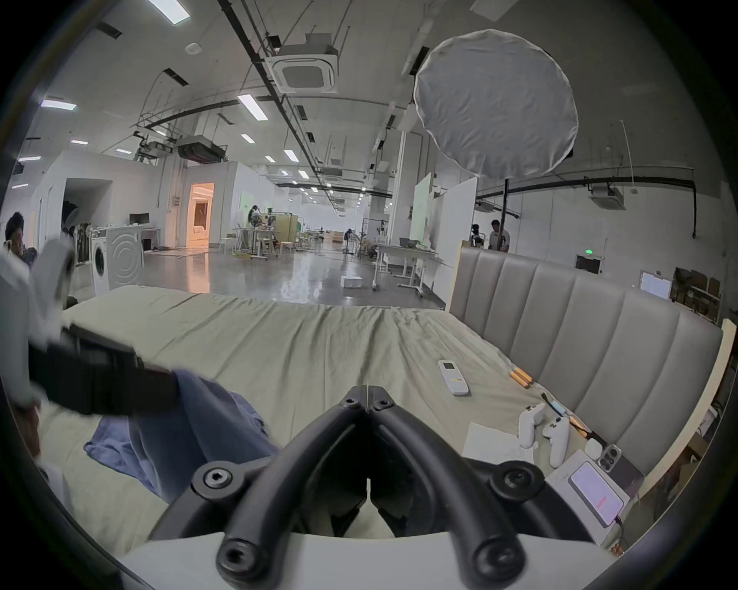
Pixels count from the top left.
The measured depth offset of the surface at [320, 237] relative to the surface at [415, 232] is 261 cm.
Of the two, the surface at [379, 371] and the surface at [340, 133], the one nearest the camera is the surface at [379, 371].
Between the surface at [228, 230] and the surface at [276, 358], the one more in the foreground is the surface at [276, 358].
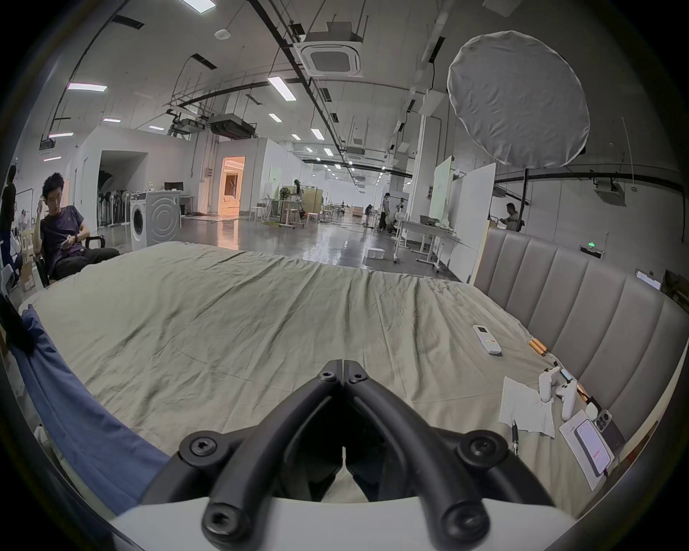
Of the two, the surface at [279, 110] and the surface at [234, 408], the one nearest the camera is the surface at [234, 408].
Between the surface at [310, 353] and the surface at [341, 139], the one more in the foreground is the surface at [310, 353].
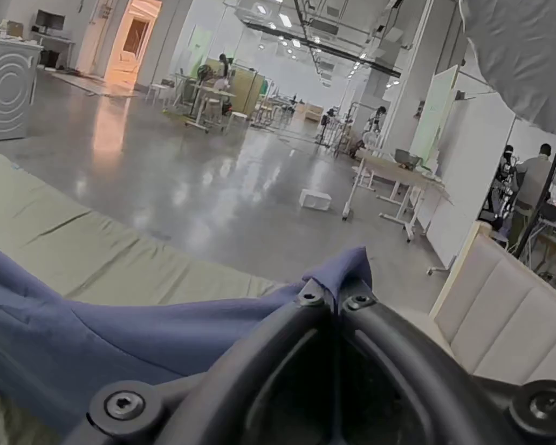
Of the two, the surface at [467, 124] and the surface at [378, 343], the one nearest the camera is the surface at [378, 343].
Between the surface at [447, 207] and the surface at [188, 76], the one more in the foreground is the surface at [447, 207].
